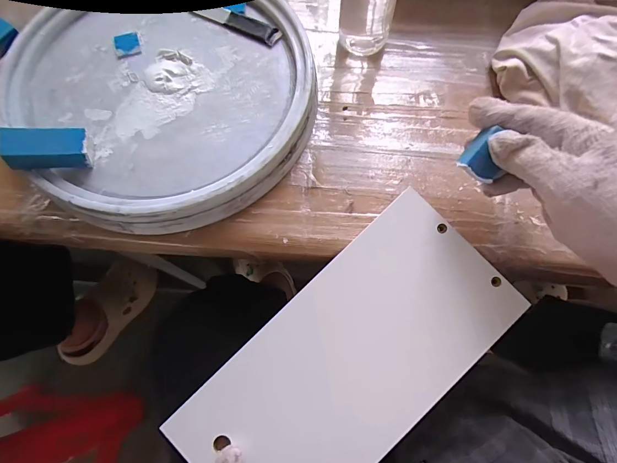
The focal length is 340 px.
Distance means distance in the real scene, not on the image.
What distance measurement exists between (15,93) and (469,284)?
451mm

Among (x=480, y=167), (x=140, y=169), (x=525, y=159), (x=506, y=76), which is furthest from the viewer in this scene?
(x=506, y=76)

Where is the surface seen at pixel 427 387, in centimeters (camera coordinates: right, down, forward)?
(10.0, 13.0, 28.1)

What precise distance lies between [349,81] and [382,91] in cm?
3.6

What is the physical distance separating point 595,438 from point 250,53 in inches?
21.45

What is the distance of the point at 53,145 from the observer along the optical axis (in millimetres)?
271

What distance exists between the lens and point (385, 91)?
1.173ft

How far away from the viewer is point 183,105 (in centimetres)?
32.4

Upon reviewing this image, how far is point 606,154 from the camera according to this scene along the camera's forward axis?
203 mm

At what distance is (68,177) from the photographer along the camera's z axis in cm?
29.2

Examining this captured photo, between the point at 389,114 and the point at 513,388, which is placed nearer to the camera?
the point at 389,114

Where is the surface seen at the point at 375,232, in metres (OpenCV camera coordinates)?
(0.060, 0.001, 0.297)

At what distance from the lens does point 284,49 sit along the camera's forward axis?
1.137ft

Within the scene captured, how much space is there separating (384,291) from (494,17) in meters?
0.34

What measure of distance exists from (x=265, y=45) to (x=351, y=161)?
0.15m

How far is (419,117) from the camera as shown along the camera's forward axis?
34.7 cm

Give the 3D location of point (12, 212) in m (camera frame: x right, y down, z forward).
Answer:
(-0.276, -0.018, 0.313)

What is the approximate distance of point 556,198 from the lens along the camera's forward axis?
212mm

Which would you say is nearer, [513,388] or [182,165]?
[182,165]

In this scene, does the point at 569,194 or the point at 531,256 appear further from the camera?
the point at 531,256

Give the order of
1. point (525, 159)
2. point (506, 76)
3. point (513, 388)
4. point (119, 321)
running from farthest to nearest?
point (119, 321)
point (513, 388)
point (506, 76)
point (525, 159)

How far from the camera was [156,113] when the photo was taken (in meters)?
0.32

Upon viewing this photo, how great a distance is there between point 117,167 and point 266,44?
192mm
